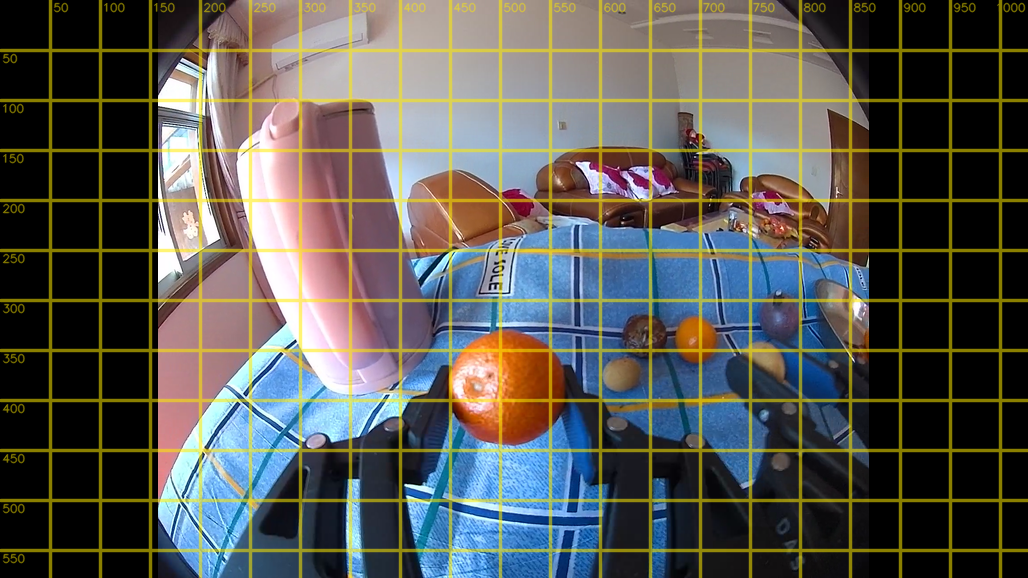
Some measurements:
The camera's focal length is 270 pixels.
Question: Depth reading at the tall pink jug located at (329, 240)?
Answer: 0.3 feet.

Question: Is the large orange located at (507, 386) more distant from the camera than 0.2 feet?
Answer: Yes.

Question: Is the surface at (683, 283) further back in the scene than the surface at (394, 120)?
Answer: No.

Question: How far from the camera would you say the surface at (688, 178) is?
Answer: 9.7 feet.

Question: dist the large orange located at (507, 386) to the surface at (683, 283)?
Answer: 0.7 feet.

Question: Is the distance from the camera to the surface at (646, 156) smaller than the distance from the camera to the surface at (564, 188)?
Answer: No.

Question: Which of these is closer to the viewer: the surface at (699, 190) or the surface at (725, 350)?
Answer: The surface at (725, 350).

